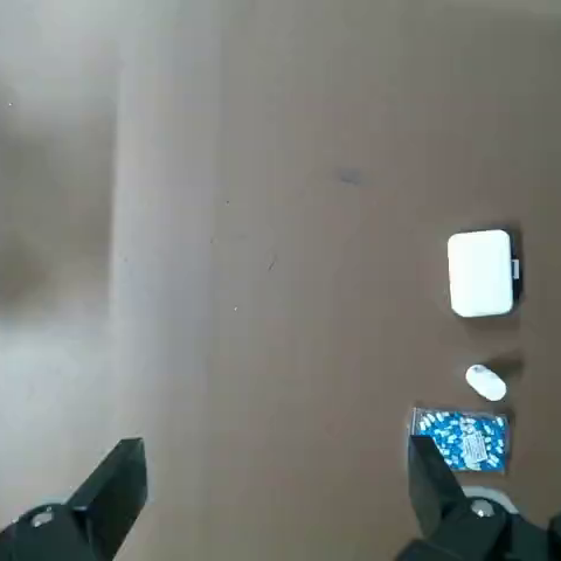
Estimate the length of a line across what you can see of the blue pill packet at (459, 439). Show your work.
Real size ~ 8.2 cm
Edge pixels: (457, 470), (462, 412)
Size in the image = sqrt((462 - 457)**2 + (470 - 412)**2) = 58 px
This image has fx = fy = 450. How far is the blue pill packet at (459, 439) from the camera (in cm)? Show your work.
Depth = focal length * real size / size in the image = 450 * 8.2 / 58 = 63.6 cm
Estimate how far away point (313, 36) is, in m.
0.571
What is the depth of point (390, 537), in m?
0.648
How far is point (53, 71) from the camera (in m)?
0.567
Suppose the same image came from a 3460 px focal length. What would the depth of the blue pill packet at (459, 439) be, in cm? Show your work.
Depth = focal length * real size / size in the image = 3460 * 8.2 / 58 = 489.2 cm
